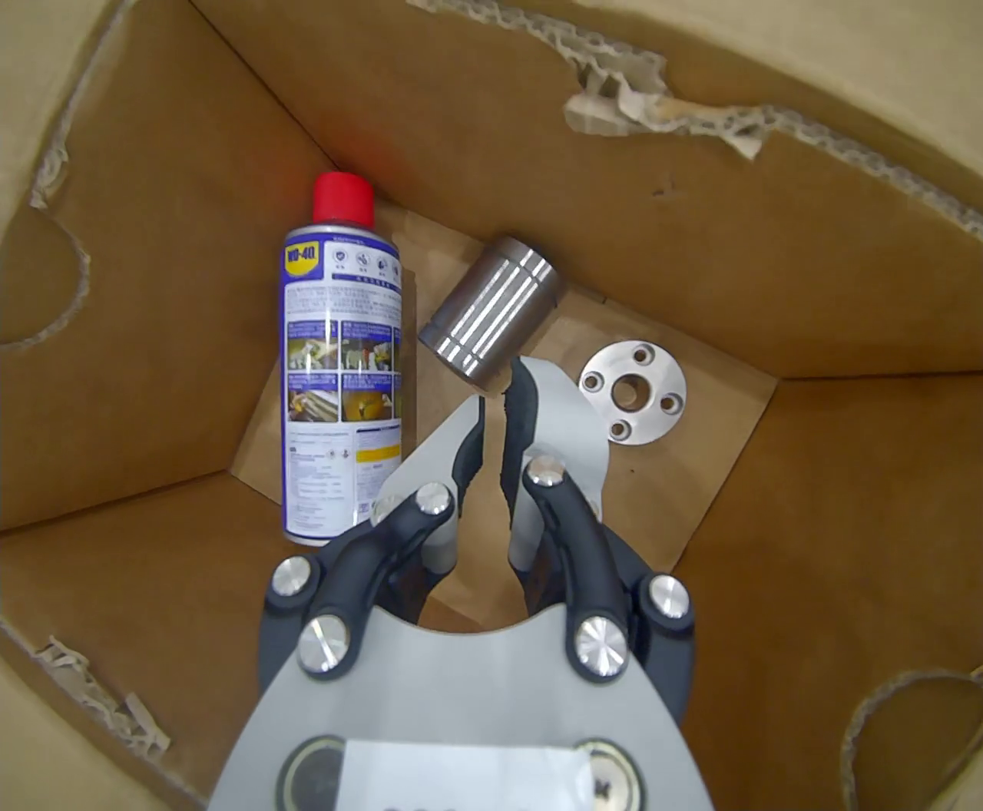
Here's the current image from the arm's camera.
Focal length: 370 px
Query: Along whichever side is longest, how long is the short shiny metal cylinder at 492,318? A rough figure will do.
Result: 7 cm.
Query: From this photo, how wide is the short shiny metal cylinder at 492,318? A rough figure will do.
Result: 5 cm.
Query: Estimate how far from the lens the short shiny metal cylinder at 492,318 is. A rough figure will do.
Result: 18 cm.
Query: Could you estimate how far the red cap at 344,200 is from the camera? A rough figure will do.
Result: 19 cm.
